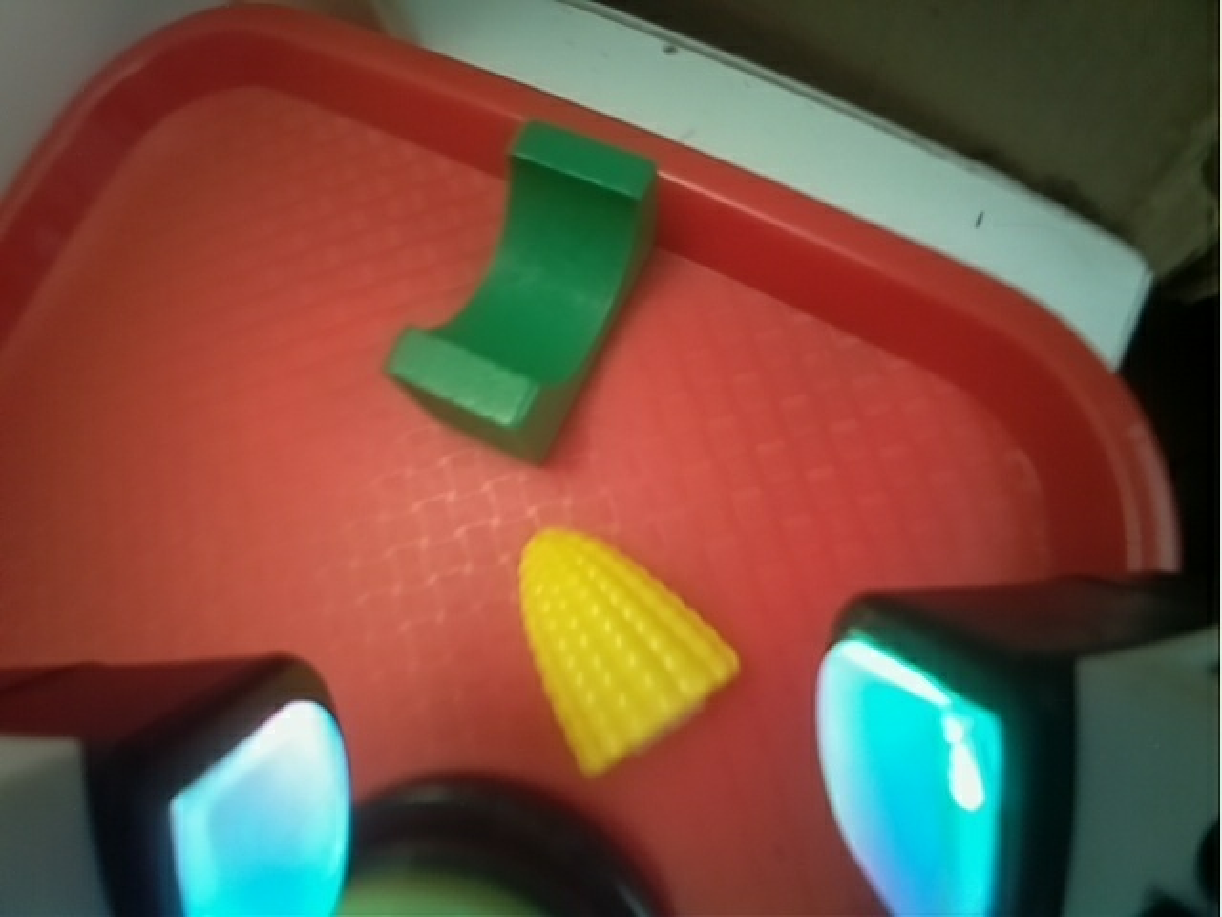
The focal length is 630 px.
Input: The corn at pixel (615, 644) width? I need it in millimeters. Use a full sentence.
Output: A gripper closing on the corn at pixel (615, 644) needs an opening of about 28 millimeters.
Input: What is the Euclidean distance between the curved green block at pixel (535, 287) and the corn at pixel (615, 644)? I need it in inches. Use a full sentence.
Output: The 3D distance between the curved green block at pixel (535, 287) and the corn at pixel (615, 644) comes to 3.0 inches.
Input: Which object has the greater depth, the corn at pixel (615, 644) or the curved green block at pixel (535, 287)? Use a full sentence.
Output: From the camera's viewpoint, the farther of the corn at pixel (615, 644) and the curved green block at pixel (535, 287) is the curved green block.
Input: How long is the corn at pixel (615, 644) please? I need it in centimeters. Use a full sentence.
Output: The longest measurement of the corn at pixel (615, 644) is around 4.3 centimeters.
